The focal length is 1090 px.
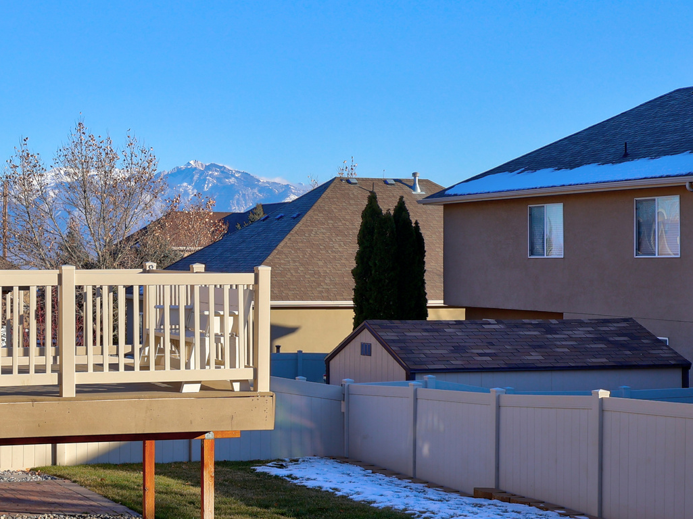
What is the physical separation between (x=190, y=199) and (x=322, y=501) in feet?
157

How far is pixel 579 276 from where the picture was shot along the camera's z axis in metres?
23.6

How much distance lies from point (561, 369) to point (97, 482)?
8483 mm

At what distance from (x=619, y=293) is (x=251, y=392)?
47.4 feet

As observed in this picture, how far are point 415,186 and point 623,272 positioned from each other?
62.1 feet

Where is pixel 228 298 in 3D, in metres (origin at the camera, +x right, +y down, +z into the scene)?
(-1.08, 0.35, 9.83)

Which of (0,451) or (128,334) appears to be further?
(128,334)

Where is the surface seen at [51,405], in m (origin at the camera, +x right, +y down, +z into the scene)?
(-2.43, 1.21, 8.77)

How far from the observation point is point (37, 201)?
40466mm

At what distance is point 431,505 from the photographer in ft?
45.3

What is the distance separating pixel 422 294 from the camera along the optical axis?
26.7 m

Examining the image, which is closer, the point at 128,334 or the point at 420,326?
the point at 420,326

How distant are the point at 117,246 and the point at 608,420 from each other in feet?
94.1

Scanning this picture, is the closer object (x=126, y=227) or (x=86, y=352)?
(x=86, y=352)

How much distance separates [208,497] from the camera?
10.3 meters

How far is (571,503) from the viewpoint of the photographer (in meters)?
13.5

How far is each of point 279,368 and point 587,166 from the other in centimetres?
815

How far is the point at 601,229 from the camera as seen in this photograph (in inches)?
910

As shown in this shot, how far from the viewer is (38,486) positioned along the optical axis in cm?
1419

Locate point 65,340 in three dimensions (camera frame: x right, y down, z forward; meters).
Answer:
(-2.33, 0.67, 8.84)

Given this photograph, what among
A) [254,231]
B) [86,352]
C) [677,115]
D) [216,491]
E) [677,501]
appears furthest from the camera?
[254,231]

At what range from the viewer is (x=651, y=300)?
71.9 feet

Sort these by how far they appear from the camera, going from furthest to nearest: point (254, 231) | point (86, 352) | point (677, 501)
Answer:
point (254, 231) → point (677, 501) → point (86, 352)
